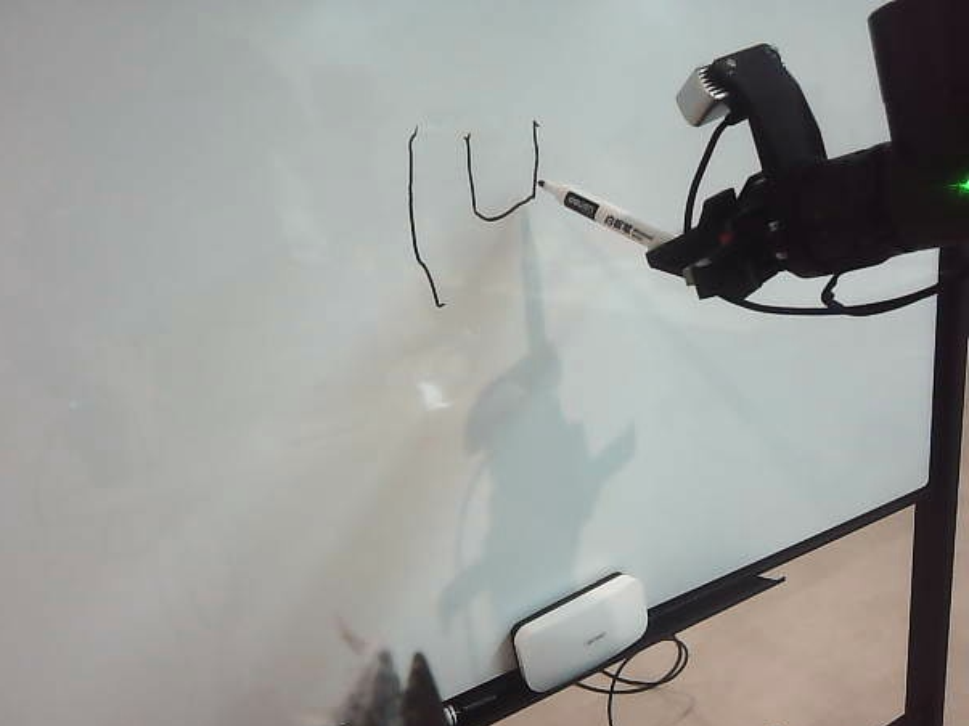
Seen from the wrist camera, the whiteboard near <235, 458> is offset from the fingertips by 6.0 in to the left.
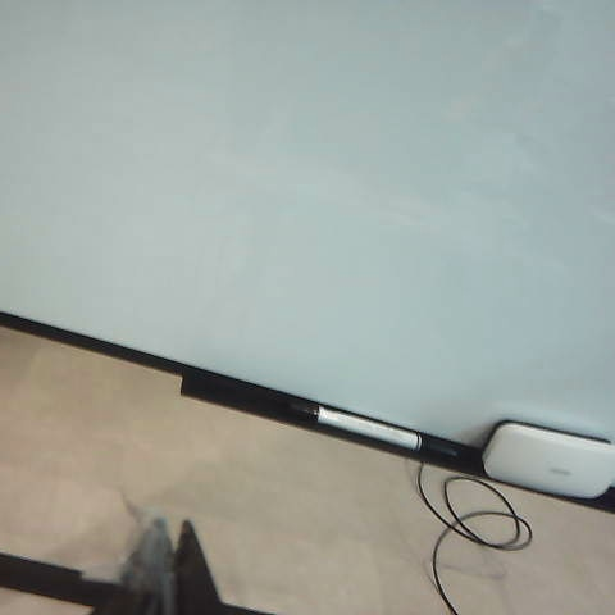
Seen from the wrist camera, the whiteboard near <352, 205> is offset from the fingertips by 4.4 in to the right.
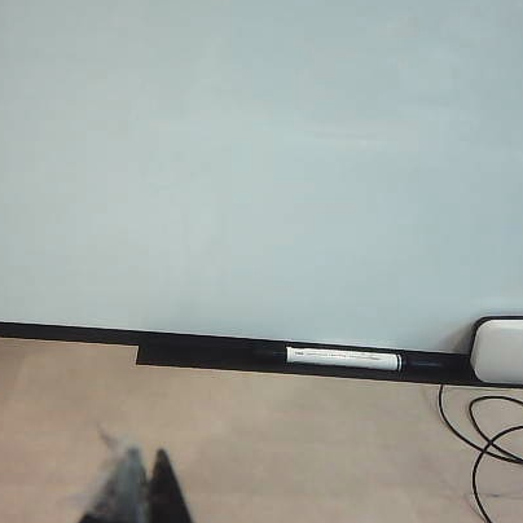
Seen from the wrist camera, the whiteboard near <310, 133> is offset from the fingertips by 3.7 in to the right.
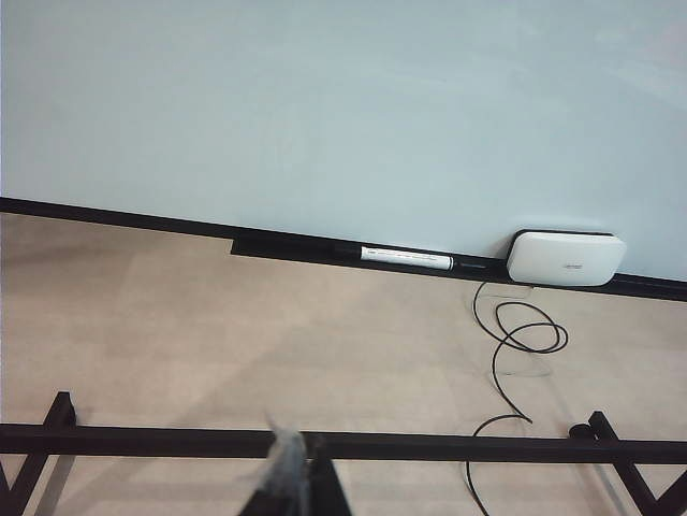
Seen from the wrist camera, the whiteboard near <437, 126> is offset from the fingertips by 3.5 in to the right.
